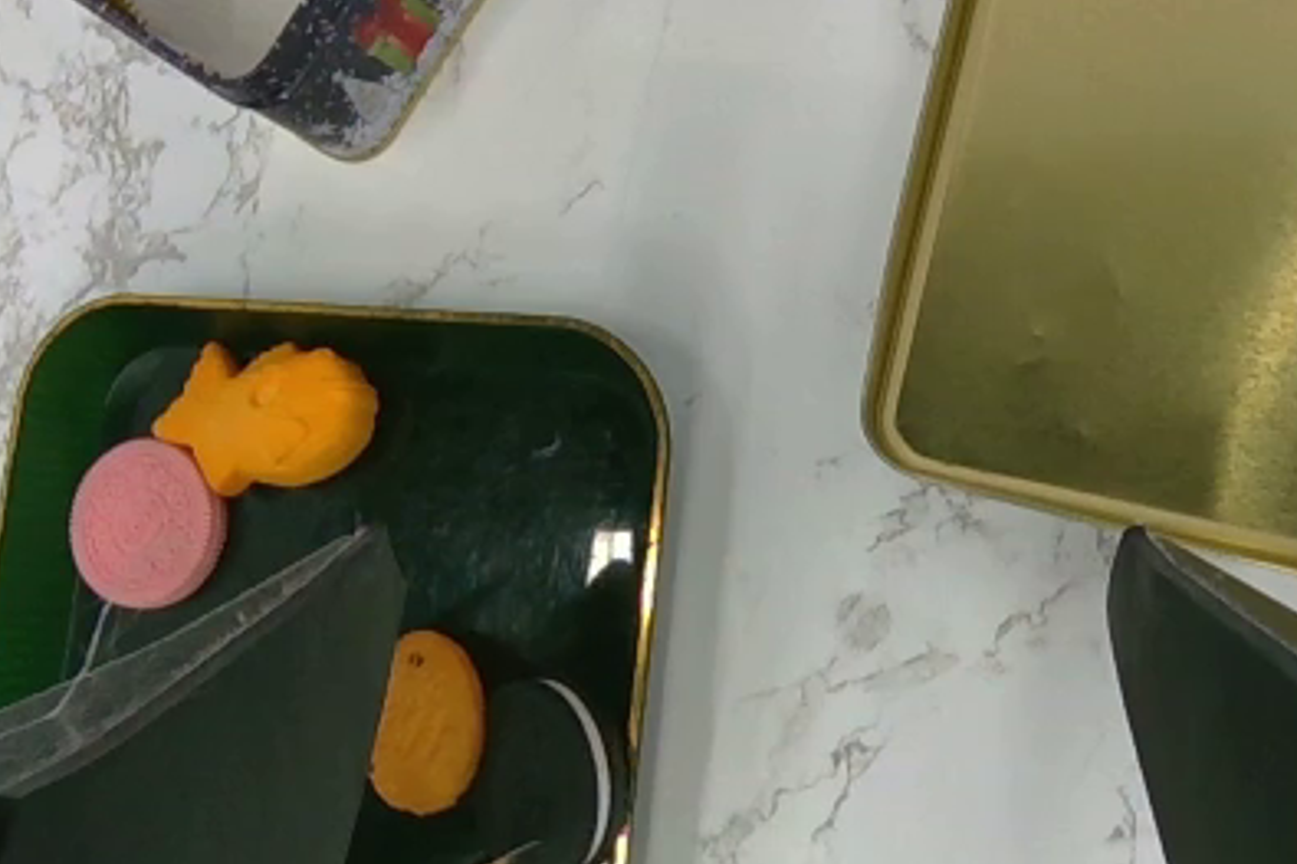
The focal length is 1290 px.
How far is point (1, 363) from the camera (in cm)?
36.8
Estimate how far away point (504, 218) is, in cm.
33.5
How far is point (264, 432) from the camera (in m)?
0.318
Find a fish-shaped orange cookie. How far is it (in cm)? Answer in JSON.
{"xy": [284, 422], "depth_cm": 31.7}
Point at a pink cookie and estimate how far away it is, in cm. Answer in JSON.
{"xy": [146, 520], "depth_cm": 33.5}
